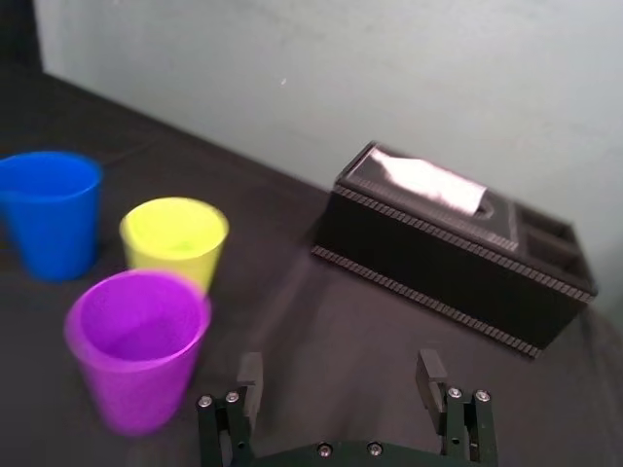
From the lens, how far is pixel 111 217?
1.214 ft

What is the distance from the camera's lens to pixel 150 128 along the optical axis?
53.4cm

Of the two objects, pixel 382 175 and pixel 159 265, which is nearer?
pixel 159 265

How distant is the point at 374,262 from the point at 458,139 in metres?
0.41

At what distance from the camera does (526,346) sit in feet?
1.18

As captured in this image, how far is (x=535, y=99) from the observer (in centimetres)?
60.2

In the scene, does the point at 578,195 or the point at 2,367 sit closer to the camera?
the point at 2,367

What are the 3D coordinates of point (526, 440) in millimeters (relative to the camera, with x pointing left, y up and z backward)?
(-163, -155, -293)

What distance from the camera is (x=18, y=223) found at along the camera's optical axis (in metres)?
0.26

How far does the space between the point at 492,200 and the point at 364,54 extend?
402mm

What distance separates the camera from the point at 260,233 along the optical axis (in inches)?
16.17

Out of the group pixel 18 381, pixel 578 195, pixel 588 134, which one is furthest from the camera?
pixel 578 195

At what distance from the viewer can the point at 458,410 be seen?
0.14m

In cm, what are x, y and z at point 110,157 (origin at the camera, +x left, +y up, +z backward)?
(24.4, 9.8, -45.3)

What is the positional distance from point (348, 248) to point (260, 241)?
93mm

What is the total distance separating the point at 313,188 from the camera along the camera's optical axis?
52.0cm

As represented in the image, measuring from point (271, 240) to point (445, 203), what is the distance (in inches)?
7.04

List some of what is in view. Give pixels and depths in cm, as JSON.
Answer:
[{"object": "blue cup", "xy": [52, 214], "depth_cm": 25.3}, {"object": "black tissue box", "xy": [458, 252], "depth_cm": 33.7}, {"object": "purple cup", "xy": [136, 345], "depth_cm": 24.0}, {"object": "yellow-green cup", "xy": [175, 238], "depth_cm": 28.8}]
